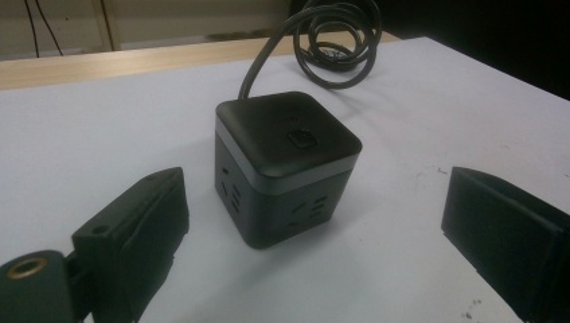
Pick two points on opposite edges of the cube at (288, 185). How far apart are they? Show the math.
Physical span ≈ 8.0 cm
Endpoints: (288, 93), (288, 237)
Apparent span = 237 − 93 = 144 px
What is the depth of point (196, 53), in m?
0.365
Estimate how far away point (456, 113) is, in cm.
31.6
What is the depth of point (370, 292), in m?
0.148
